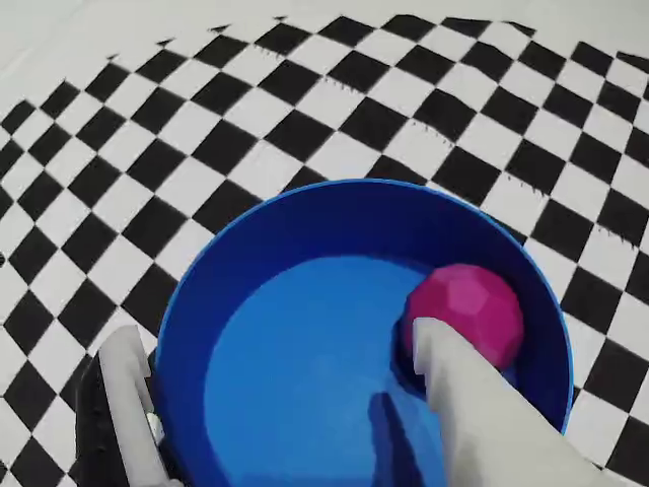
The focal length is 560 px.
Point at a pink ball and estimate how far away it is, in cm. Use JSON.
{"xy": [462, 294], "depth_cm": 14.3}
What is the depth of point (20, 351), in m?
0.162
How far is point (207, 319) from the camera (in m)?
0.154
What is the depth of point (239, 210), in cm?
18.8
